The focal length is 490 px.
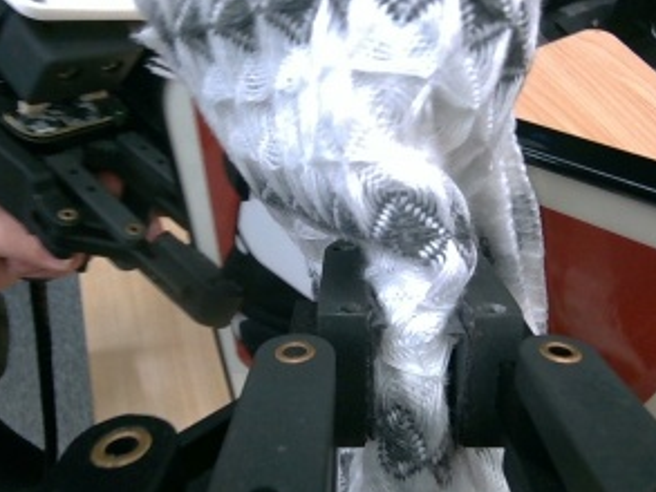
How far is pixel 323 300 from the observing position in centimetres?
8.1

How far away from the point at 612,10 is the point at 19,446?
5.617ft

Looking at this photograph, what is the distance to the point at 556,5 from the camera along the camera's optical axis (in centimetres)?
142.7

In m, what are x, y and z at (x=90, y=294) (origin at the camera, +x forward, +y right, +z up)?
(0.452, -0.214, -0.044)

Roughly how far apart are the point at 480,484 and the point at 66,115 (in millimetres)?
204

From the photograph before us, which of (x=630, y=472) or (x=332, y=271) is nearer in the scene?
(x=630, y=472)

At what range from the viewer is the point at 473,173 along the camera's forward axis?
8.5 cm

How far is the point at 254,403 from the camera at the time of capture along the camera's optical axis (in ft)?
0.205

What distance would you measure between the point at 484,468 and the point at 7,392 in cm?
135.1

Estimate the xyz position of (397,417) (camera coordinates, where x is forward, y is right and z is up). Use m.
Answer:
(0.082, 0.012, -0.029)

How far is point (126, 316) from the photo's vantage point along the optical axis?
43.3cm

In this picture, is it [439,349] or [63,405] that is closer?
[439,349]

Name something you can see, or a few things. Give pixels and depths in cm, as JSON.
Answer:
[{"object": "cloth", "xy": [390, 206], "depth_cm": 7.9}]

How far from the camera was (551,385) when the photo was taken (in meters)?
0.063

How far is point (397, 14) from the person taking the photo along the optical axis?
7.2 centimetres

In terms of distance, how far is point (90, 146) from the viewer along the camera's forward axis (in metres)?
0.211

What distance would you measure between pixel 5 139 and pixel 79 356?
3.669ft

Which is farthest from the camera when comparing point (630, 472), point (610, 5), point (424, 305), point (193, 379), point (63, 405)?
point (610, 5)
